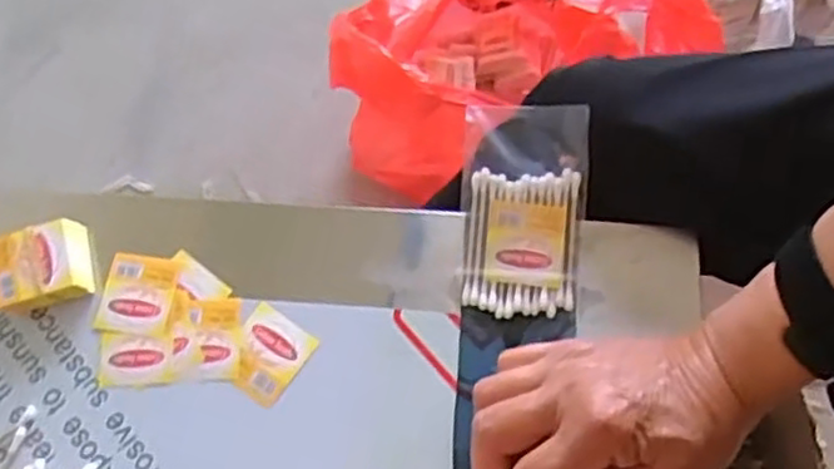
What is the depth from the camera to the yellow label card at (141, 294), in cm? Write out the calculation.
Edges: (146, 255), (128, 333)
Actual size parallel to the image plane ≈ 4.3 cm
Size in the image = √((146 - 128)² + (333 - 255)²) = 80 px
Focal length ≈ 820 px
Distance = focal length · actual size / size in the image = 820 · 4.3 / 80 = 44.1 cm
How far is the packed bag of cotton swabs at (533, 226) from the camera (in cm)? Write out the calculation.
Edges: (529, 106), (523, 317)
Actual size parallel to the image plane ≈ 11.3 cm
Size in the image = √((529 - 523)² + (317 - 106)²) = 211 px
Distance = focal length · actual size / size in the image = 820 · 11.3 / 211 = 43.9 cm
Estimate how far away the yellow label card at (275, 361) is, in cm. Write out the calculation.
Edges: (291, 321), (239, 389)
Actual size parallel to the image plane ≈ 4.5 cm
Size in the image = √((291 - 239)² + (389 - 321)²) = 86 px
Distance = focal length · actual size / size in the image = 820 · 4.5 / 86 = 42.9 cm
